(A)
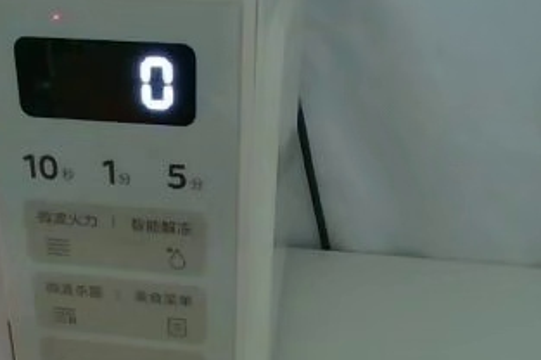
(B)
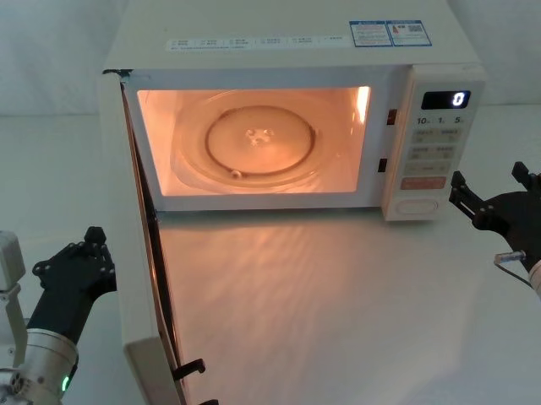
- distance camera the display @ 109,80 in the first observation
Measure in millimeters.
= 191
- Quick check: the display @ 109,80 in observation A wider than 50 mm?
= No
